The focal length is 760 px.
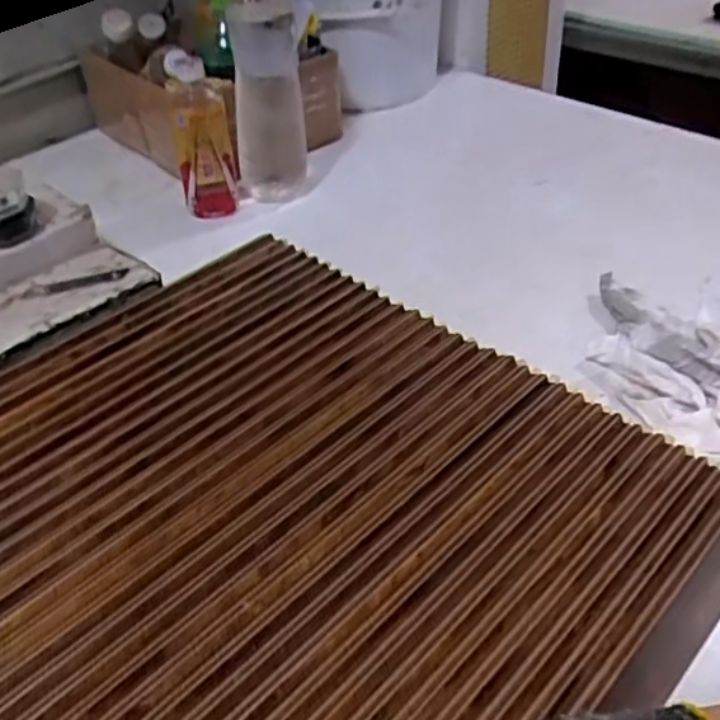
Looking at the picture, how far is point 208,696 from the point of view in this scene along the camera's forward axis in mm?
427

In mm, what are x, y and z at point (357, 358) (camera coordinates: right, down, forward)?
(-2, -1, 648)

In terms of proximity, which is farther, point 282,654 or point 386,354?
point 386,354

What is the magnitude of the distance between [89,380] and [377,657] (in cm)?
35.1

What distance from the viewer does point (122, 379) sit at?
0.645 meters

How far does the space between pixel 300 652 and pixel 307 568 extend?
0.057m

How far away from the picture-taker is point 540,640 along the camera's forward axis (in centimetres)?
44.7

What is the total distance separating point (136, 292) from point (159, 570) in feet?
1.096

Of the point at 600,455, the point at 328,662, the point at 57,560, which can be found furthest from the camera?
the point at 600,455

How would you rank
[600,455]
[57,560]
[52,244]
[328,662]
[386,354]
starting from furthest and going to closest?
[52,244]
[386,354]
[600,455]
[57,560]
[328,662]

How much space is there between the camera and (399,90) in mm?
1248

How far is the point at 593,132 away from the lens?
109.8 centimetres

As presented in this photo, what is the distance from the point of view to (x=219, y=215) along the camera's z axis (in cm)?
96.4

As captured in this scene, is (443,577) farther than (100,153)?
No

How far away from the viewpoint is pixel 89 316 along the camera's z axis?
71.2 cm

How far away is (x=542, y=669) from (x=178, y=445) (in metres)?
0.308

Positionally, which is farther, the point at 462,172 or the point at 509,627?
the point at 462,172

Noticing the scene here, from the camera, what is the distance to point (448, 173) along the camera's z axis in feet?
3.436

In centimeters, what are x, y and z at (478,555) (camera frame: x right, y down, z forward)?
(7.7, 12.8, 49.2)

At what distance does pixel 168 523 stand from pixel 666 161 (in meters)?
0.869

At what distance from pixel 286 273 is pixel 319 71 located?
1.339 feet

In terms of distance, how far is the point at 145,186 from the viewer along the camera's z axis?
103.7cm

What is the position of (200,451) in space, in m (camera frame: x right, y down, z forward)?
(-0.122, 0.070, 0.573)
